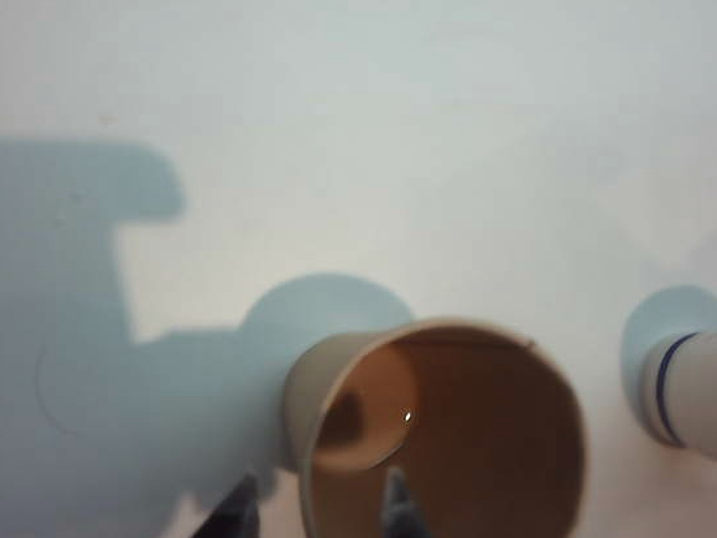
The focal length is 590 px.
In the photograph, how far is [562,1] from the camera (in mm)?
271

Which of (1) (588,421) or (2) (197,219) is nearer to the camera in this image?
(2) (197,219)

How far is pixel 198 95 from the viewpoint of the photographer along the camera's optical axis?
0.223 meters

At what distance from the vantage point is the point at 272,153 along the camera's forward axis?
229 millimetres

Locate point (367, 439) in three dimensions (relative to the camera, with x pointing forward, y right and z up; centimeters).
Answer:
(23.1, 0.4, -6.6)

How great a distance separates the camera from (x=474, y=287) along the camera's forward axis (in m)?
0.252

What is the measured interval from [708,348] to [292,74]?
20.5cm

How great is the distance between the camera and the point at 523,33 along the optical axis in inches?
10.41

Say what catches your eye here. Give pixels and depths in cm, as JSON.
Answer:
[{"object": "tan-brown cup", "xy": [440, 450], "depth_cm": 20.8}]

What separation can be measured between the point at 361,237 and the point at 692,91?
7.51 inches

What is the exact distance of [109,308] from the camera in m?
0.211

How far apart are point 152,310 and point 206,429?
0.155ft

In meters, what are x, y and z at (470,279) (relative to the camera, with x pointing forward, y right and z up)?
(0.251, 0.048, -0.004)

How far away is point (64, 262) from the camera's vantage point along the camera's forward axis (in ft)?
0.680

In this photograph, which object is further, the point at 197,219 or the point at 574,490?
the point at 197,219

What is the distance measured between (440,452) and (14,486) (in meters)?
0.142

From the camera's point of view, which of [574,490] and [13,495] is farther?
[13,495]

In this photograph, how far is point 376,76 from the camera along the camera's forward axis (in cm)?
24.3
